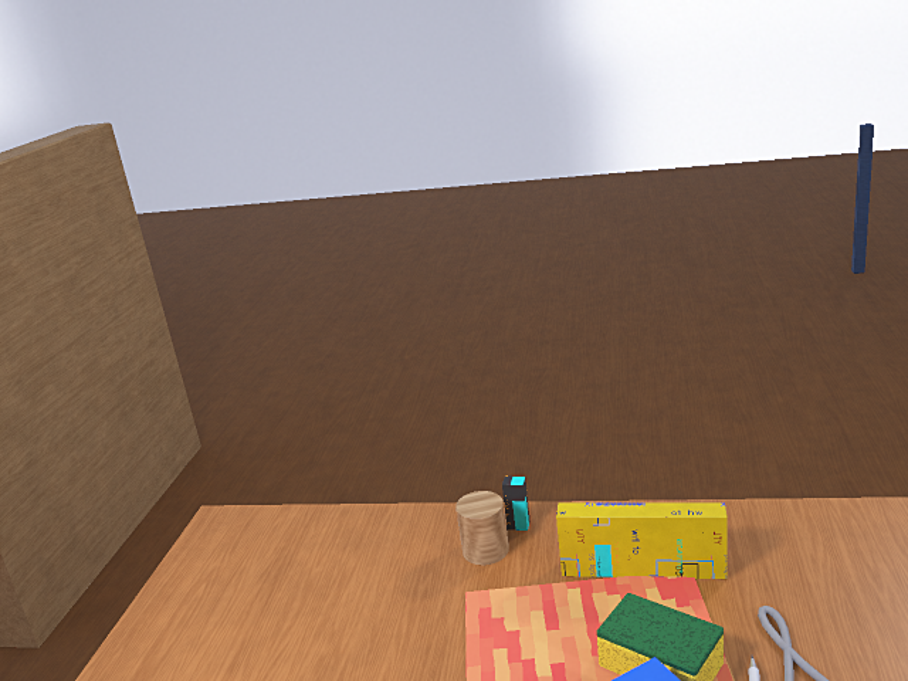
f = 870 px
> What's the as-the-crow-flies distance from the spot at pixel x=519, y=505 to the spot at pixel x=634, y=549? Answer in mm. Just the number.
137
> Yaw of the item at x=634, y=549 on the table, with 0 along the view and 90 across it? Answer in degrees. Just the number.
76
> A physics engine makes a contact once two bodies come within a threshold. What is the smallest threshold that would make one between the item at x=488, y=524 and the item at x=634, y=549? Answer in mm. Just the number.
58
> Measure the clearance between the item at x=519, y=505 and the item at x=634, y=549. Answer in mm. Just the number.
63
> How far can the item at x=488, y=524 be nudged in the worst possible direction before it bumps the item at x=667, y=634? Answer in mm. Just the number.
157
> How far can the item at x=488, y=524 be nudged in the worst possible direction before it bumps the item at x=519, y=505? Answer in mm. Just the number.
15
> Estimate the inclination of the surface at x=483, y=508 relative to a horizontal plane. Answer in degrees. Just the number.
1
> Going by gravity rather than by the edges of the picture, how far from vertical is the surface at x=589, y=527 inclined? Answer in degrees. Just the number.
0
